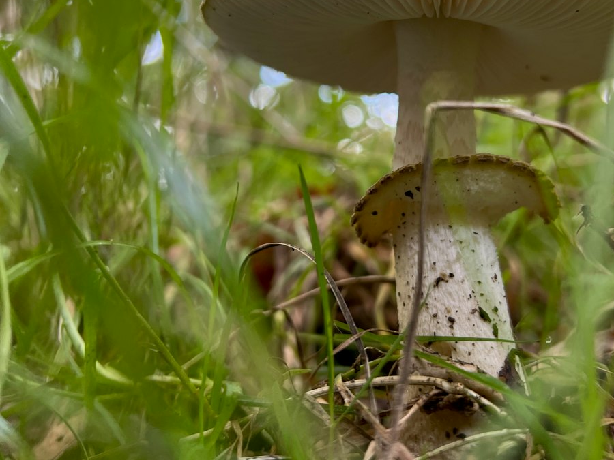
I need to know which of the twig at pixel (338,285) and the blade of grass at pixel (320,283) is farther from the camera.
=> The twig is more distant.
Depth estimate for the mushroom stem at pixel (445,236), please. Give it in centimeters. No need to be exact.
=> 21cm.
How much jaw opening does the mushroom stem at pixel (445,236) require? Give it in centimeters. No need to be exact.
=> I'd say 2cm.
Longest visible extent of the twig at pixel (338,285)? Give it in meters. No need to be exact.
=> It measures roughly 0.04m.
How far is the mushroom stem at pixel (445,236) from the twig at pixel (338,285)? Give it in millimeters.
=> About 45mm apart.
